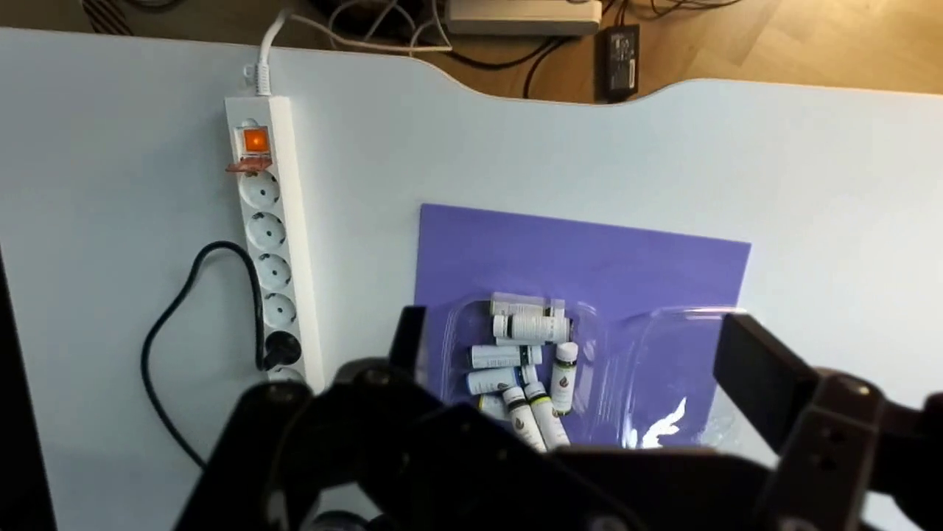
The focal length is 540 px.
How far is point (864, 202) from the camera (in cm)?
50.5
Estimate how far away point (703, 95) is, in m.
0.494
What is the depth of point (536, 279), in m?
0.557
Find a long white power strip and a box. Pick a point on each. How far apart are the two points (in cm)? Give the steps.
Long white power strip: at (268, 243), depth ≈ 54.5 cm
Box: at (601, 361), depth ≈ 57.6 cm
Difference across the image ≈ 36.4 cm
Depth difference = 57.6 − 54.5 = 3.1 cm
Distance = √(difference across the image² + depth difference²) = √(36.4² + 3.1²) = 36.5 cm
